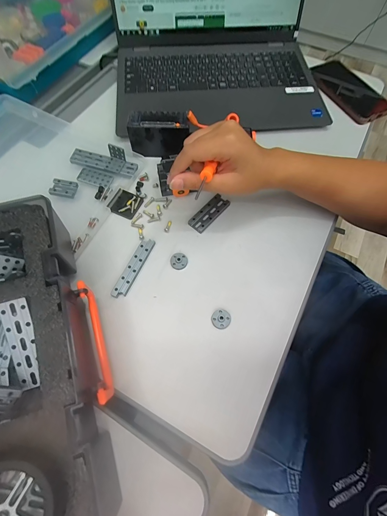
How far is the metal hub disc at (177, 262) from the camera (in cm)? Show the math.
Edge pixels: (170, 261), (188, 261)
Real span ≈ 2.3 cm
Span in pixels = 188 - 170 = 18 px
Focal length ≈ 260 px
Distance = focal length × real span / span in pixels = 260 × 2.3 / 18 = 33.2 cm
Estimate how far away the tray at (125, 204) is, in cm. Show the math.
Edge pixels: (112, 197), (137, 211)
Real span ≈ 4.0 cm
Span in pixels = √((137 - 112)² + (211 - 197)²) = 29 px
Distance = focal length × real span / span in pixels = 260 × 4.0 / 29 = 35.9 cm
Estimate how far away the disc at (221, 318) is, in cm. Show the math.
Edge pixels: (221, 309), (221, 329)
Real span ≈ 2.4 cm
Span in pixels = 329 - 309 = 20 px
Distance = focal length × real span / span in pixels = 260 × 2.4 / 20 = 31.2 cm
